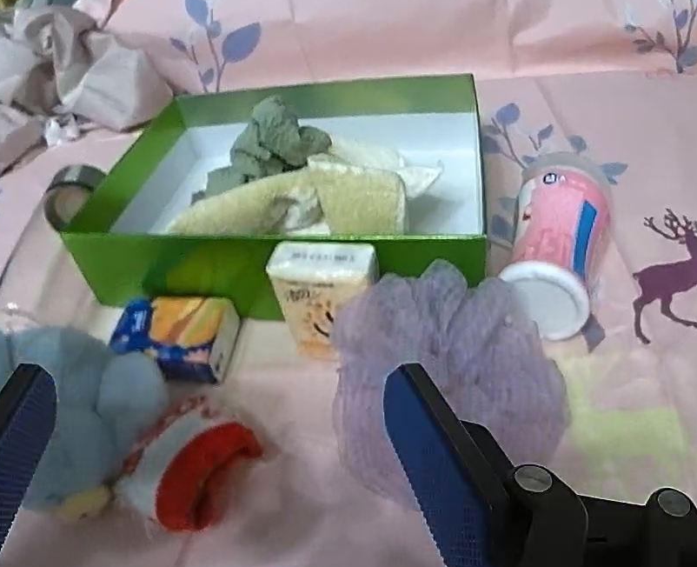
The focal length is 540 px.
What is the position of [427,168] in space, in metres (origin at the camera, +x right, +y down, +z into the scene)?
(0.054, -0.075, 0.351)

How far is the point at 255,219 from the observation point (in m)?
0.319

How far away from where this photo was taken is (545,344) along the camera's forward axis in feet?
0.966

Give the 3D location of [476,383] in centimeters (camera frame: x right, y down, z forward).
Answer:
(5.8, 4.4, 23.3)

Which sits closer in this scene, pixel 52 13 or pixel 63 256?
pixel 63 256

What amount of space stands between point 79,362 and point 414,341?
0.161 meters

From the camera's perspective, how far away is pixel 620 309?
30.1cm

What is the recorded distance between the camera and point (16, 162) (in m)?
0.546

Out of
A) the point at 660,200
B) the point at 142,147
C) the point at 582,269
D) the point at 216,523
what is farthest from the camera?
the point at 142,147

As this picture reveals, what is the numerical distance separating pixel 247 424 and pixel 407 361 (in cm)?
10.0

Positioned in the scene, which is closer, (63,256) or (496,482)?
(496,482)

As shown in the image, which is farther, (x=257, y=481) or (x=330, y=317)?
(x=330, y=317)

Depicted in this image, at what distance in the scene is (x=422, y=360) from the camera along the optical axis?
23.8 cm

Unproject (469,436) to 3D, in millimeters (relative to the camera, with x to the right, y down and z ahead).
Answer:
(23, 28, 95)

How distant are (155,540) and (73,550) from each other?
4.5cm

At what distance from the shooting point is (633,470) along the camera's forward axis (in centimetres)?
22.6

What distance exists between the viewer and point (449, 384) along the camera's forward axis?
0.767 feet

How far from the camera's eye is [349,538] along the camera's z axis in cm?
22.7

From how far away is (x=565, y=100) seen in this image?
48.1 cm

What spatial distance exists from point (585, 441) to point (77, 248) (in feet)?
1.068

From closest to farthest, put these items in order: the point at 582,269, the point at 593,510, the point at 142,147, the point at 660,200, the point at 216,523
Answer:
the point at 593,510
the point at 216,523
the point at 582,269
the point at 660,200
the point at 142,147

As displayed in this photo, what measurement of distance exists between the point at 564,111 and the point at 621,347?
0.898ft

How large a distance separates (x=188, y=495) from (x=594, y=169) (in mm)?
299
